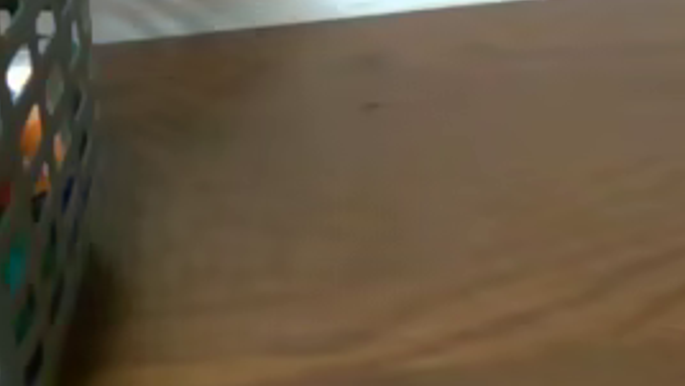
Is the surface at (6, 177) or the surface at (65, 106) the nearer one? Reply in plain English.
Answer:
Comparing the surface at (6, 177) with the surface at (65, 106), the nearer to the camera is the surface at (6, 177).
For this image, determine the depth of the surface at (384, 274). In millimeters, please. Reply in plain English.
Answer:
In camera coordinates, the surface at (384, 274) has a depth of 381 mm.
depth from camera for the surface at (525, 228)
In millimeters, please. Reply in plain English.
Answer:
The distance between the lens and the surface at (525, 228) is 403 mm.
